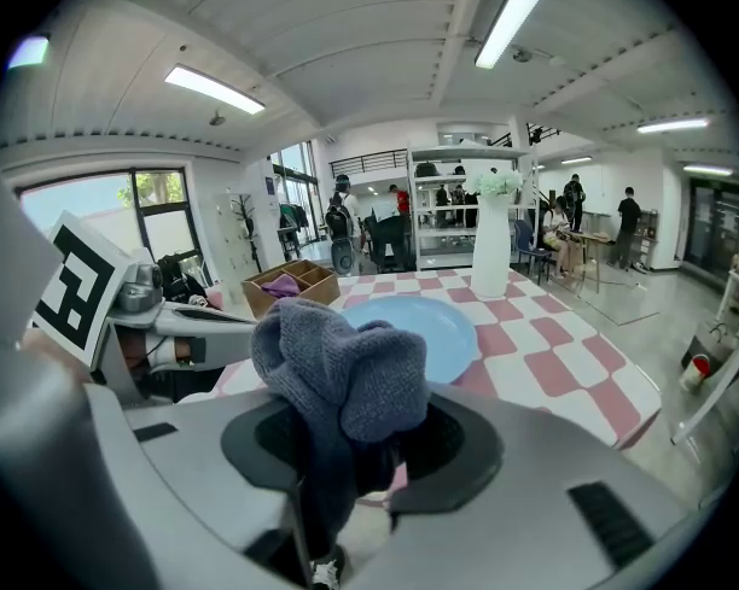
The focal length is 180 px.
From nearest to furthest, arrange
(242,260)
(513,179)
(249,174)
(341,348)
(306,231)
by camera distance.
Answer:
(341,348) < (513,179) < (242,260) < (249,174) < (306,231)

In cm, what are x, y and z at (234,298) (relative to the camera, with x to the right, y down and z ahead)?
(-219.8, 7.0, 257.5)

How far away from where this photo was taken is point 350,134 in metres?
4.52

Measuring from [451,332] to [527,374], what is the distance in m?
0.14

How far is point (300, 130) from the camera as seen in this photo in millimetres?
2370

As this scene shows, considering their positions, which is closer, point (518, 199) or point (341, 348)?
point (341, 348)

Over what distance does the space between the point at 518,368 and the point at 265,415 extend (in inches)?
11.81

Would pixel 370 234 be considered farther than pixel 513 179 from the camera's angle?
Yes

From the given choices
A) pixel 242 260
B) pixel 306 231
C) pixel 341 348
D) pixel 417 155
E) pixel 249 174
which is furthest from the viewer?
pixel 306 231

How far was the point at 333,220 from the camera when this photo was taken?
74.58 inches

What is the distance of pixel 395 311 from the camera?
36.2 centimetres

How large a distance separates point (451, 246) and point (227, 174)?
4.35 metres

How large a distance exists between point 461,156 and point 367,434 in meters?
3.23

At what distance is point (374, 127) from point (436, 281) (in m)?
6.12

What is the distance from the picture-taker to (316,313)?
3.17 inches

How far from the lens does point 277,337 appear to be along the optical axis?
0.271 feet

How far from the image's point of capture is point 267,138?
2.46 metres

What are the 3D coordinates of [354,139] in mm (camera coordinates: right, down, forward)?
(-445, -4832, 4593)

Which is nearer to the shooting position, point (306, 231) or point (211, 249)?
point (211, 249)

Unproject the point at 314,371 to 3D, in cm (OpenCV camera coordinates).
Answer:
(-2.3, 3.2, 7.2)

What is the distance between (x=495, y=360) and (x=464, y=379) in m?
0.07

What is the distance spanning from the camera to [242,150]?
100.85 inches

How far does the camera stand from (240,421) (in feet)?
0.17
